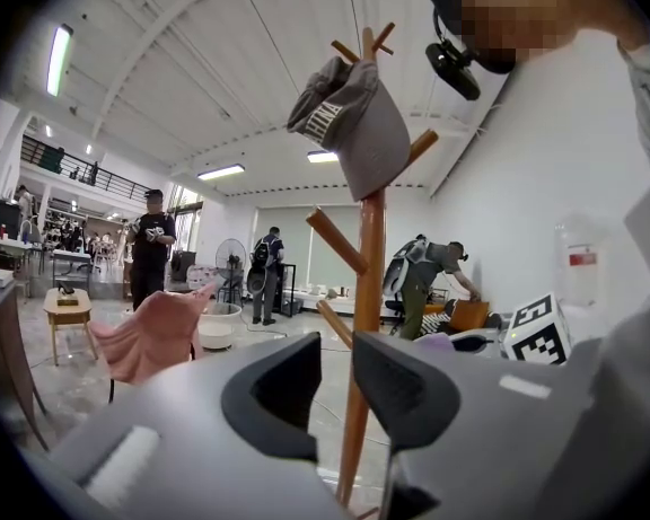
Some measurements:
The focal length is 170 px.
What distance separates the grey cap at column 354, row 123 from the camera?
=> Around 0.16 m.
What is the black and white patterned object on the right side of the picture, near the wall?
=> It is a white cube with black square marker patterns on its faces.
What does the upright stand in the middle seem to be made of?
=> It seems to be made of wood.
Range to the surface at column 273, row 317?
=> Around 2.99 m.
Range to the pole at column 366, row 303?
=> Around 0.19 m.
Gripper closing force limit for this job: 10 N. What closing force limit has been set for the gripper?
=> The gripper's closing force limit is 10 N.
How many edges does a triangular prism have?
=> Nine edges.
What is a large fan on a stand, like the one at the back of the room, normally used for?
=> It is normally used to move air around and keep people cool.
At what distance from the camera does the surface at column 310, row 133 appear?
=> Around 0.18 m.
